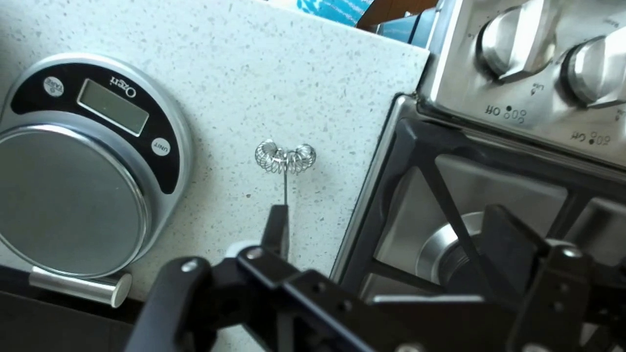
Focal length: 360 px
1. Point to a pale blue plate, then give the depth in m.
No pale blue plate in view
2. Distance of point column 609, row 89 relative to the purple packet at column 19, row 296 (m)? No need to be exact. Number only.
Not in this picture
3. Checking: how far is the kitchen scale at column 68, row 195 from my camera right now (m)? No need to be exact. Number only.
0.29
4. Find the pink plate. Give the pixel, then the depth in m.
Not found
